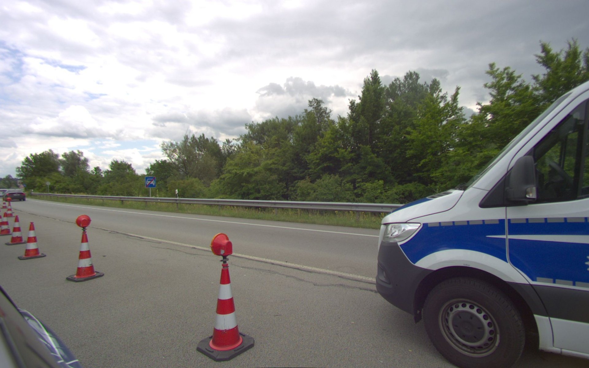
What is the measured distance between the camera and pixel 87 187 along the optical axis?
62320 millimetres

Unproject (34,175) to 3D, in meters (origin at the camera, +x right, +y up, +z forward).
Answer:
(-58.54, 1.63, 70.17)

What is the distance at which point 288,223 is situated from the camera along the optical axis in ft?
39.7

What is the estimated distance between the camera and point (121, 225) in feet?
40.1

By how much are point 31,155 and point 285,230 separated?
88.1 m

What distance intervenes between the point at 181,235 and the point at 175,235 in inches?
8.1

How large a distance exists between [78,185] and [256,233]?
68.3 m

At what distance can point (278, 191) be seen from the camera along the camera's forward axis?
778 inches

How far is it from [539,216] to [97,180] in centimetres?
7381

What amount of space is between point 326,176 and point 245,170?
6.46 meters

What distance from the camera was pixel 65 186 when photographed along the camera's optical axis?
2396 inches

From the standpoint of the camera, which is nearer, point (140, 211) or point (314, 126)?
point (140, 211)

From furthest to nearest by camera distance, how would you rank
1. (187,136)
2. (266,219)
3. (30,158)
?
(30,158)
(187,136)
(266,219)

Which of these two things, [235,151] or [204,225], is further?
[235,151]

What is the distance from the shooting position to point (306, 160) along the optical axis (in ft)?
69.4

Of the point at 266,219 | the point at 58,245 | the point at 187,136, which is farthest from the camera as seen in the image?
the point at 187,136

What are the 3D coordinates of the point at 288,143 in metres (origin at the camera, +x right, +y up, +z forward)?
(-0.12, 2.71, 21.69)

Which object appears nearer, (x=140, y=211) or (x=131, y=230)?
(x=131, y=230)

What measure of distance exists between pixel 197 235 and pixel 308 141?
44.7ft

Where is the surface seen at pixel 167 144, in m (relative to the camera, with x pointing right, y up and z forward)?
(-20.38, 6.21, 50.71)

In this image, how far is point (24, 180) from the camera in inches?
2489

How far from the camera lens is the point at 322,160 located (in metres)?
19.3

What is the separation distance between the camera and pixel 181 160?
52.6 m
